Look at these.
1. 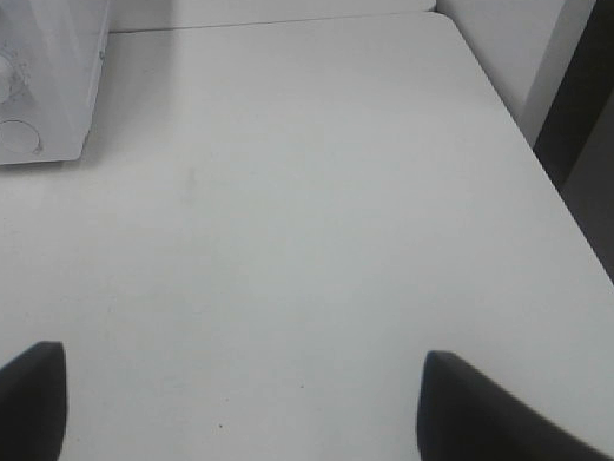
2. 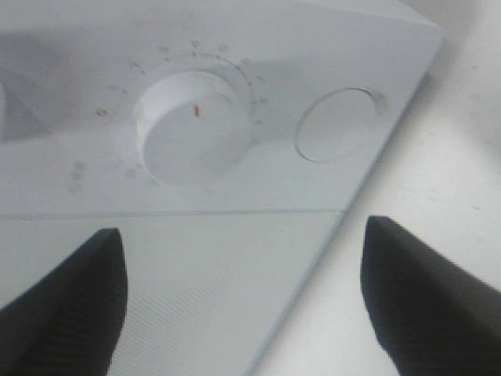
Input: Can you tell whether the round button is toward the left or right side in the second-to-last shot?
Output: left
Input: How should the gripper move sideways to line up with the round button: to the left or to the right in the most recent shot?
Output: right
